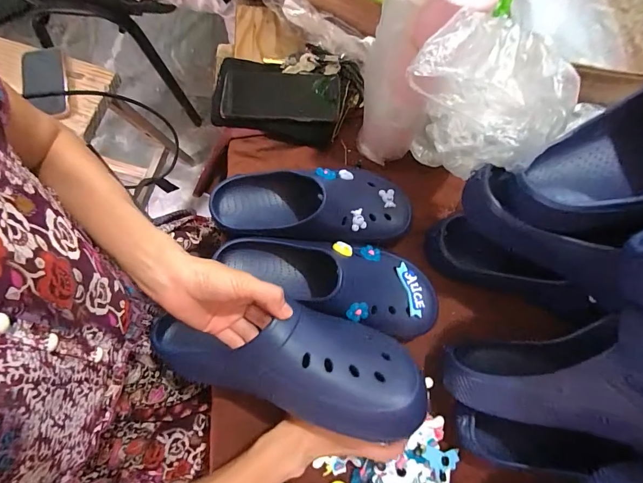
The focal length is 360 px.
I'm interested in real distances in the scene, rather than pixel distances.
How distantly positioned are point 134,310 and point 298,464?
0.738ft

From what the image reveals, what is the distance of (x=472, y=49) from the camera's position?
0.286m

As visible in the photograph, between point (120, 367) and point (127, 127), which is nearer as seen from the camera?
point (120, 367)

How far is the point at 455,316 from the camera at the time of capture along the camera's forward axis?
504 millimetres

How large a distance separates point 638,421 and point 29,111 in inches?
24.81

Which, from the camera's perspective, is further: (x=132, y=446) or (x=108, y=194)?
(x=132, y=446)

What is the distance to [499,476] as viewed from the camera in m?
0.454

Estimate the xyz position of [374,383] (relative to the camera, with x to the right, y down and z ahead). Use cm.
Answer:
(4.5, 12.6, 32.7)

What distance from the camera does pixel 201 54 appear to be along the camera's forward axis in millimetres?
1447

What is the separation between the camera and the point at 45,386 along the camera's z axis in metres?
0.234

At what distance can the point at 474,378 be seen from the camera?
408 millimetres

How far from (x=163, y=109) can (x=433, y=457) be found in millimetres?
1338

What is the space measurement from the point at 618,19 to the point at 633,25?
0.94 inches

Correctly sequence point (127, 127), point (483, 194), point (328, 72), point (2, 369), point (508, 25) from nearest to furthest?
point (2, 369), point (508, 25), point (483, 194), point (328, 72), point (127, 127)

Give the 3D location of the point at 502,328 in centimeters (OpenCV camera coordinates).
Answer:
(24.5, 12.0, 52.5)

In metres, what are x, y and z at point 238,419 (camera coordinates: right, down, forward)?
(-0.100, 0.211, 0.422)

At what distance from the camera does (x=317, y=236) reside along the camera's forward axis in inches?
18.31

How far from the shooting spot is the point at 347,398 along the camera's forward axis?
32.3cm

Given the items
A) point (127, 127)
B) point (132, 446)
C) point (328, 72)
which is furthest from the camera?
point (127, 127)

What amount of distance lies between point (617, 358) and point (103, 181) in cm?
51.5

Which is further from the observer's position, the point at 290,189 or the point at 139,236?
the point at 290,189

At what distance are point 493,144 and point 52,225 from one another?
379mm

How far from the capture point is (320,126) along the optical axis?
51.0cm
